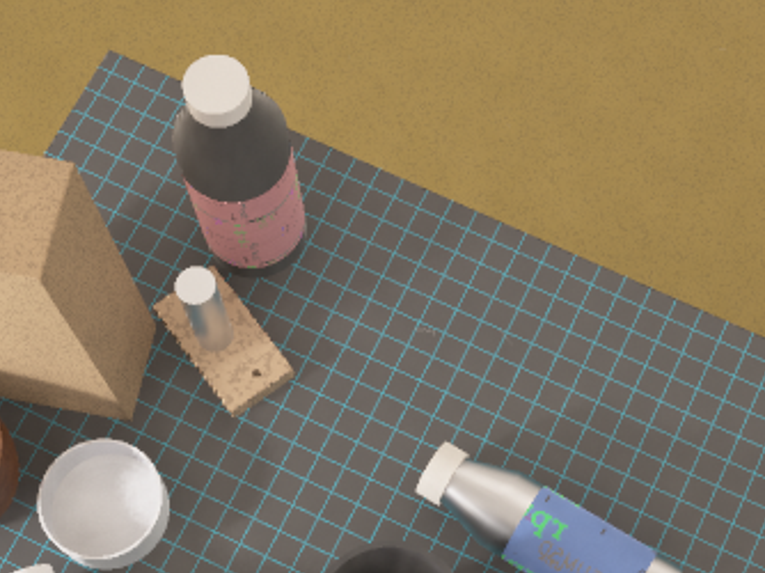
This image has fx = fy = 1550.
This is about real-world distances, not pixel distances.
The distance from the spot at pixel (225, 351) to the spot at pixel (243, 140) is 5 inches.
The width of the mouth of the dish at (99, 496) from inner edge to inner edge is 2 inches.
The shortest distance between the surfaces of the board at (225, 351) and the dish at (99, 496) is 2 inches.
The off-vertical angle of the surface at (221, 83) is 90°.
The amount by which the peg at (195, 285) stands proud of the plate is 3 inches.
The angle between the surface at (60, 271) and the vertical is 0°.
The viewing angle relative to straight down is 22°.
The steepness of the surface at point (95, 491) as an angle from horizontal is 0°.
